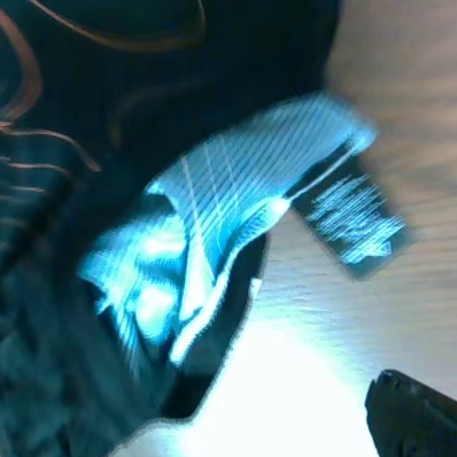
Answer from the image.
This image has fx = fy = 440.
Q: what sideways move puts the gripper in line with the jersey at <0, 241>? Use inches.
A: 2.4 inches to the left
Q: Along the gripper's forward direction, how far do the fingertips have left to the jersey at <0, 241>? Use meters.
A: Approx. 0.073 meters
